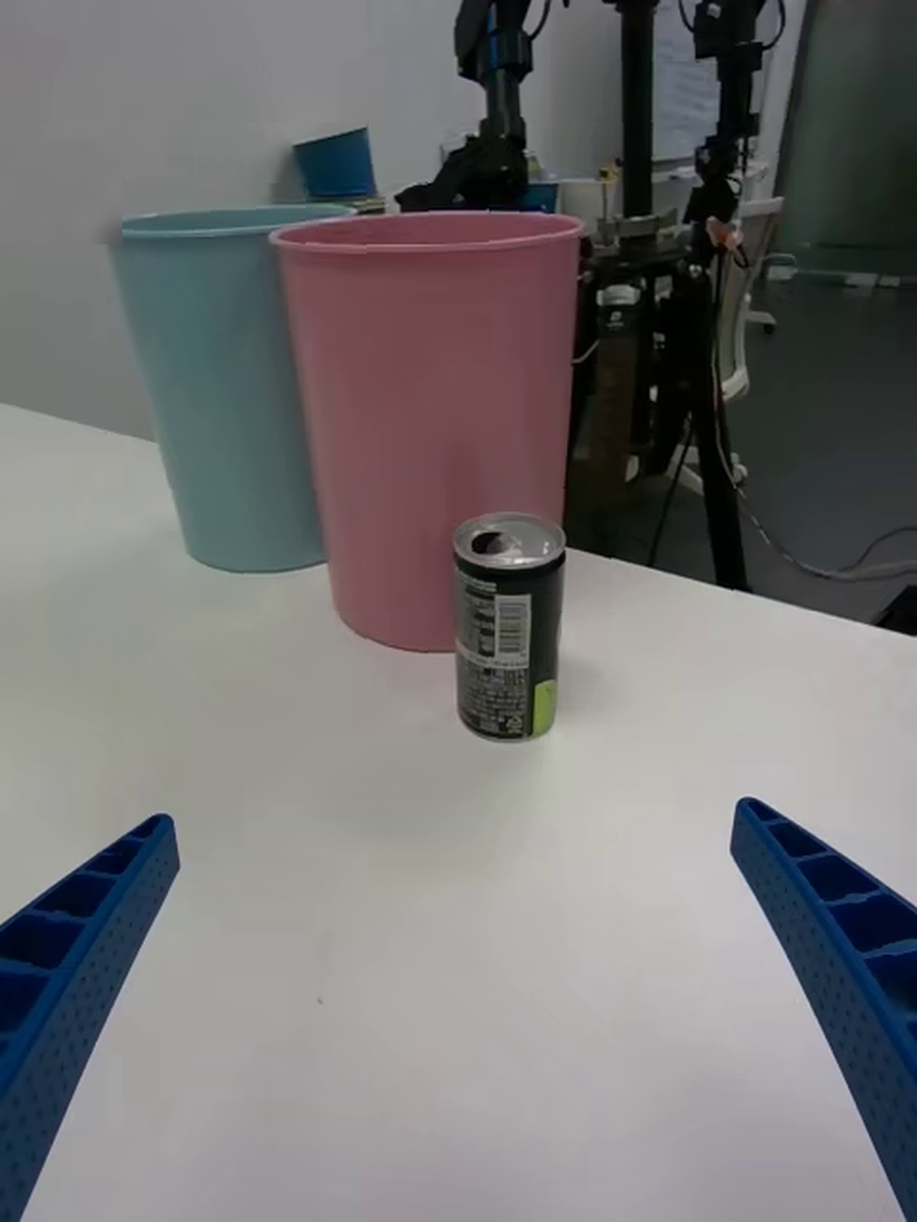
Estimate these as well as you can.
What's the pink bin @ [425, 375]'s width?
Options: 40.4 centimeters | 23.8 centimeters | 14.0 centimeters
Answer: 14.0 centimeters
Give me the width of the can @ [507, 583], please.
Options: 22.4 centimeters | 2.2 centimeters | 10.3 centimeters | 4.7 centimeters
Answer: 4.7 centimeters
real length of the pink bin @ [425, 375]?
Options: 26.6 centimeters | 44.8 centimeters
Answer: 26.6 centimeters
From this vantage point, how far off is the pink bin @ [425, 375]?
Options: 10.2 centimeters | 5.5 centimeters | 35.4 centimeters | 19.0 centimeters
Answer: 35.4 centimeters
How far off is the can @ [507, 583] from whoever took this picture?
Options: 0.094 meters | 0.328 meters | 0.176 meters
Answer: 0.328 meters
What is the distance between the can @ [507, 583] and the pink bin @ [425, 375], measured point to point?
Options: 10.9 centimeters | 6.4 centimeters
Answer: 10.9 centimeters
